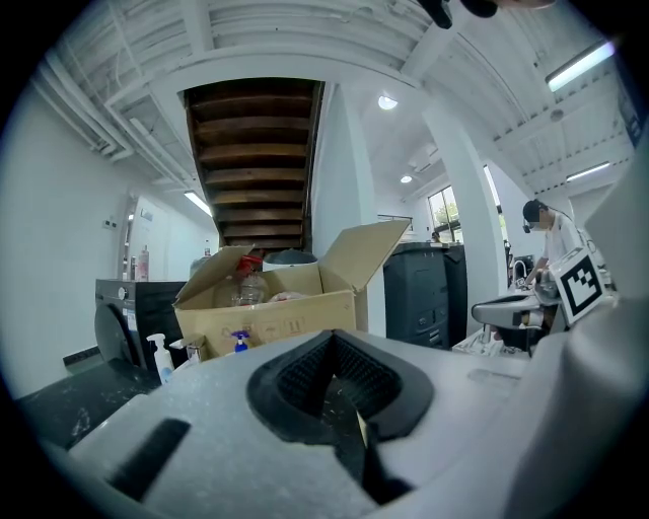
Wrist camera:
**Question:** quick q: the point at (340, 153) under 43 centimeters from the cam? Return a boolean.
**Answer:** false

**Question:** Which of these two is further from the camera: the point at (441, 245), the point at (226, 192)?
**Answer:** Probably the point at (226, 192).

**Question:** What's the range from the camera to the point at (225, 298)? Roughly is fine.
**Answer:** Roughly 64 centimeters from the viewpoint.

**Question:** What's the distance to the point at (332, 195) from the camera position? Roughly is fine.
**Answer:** Somewhere near 122 centimeters.

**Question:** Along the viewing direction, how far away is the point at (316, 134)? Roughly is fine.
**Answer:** The camera is 158 centimeters from the point at (316, 134).

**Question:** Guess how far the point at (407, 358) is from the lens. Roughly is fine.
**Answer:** About 6 centimeters from the camera.

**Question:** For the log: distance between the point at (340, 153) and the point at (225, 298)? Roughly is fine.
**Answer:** Approximately 114 centimeters.

